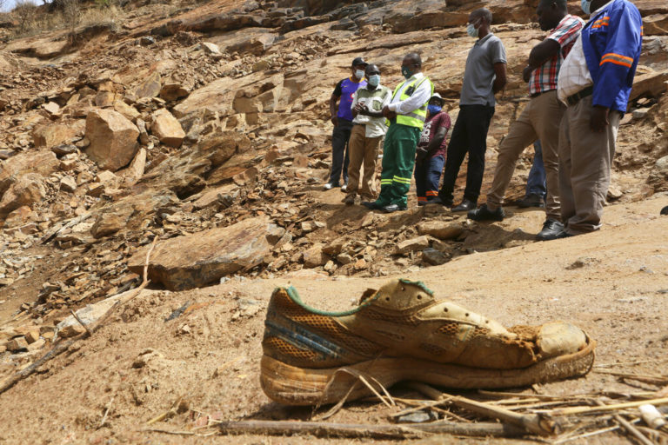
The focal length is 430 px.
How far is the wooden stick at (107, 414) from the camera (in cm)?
177.2
